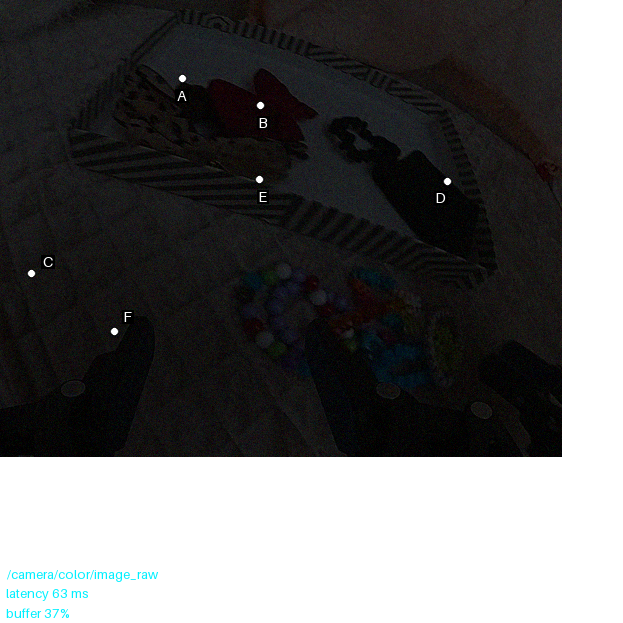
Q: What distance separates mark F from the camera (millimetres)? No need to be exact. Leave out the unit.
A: 152
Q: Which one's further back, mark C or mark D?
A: mark D
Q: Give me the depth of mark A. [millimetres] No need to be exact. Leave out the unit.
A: 280
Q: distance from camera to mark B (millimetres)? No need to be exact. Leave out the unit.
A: 250
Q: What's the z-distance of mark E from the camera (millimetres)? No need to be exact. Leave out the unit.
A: 233
